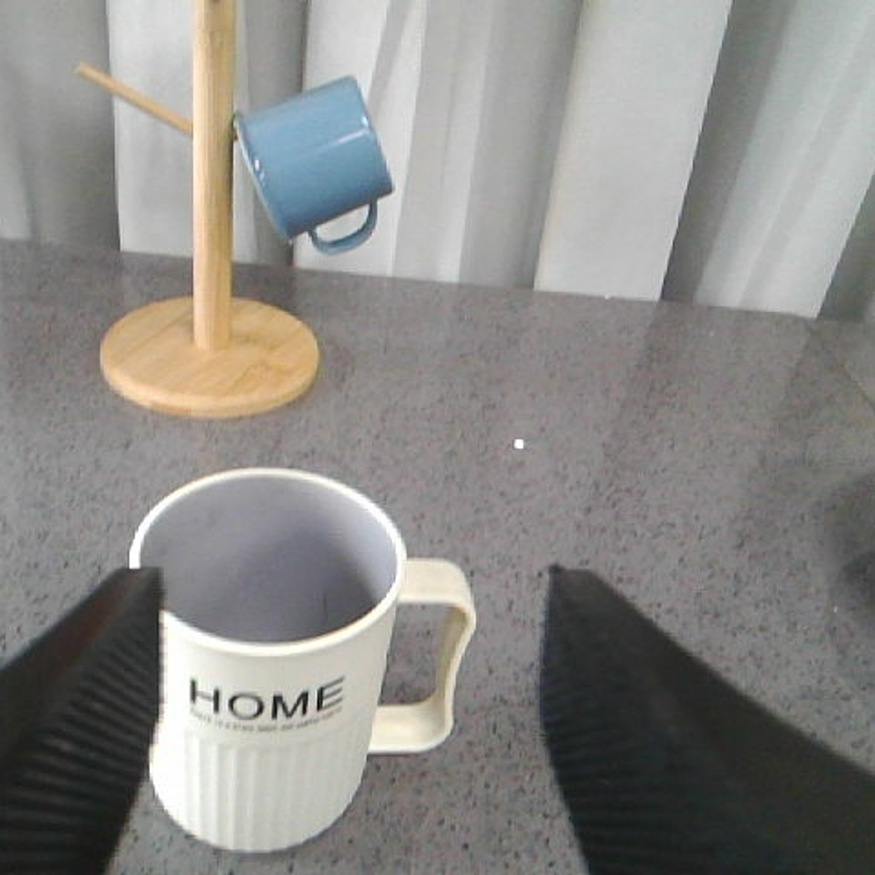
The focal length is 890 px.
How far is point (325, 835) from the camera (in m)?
0.301
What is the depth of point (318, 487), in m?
0.302
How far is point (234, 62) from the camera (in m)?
0.463
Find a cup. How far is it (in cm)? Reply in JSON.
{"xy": [290, 575], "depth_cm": 32.5}
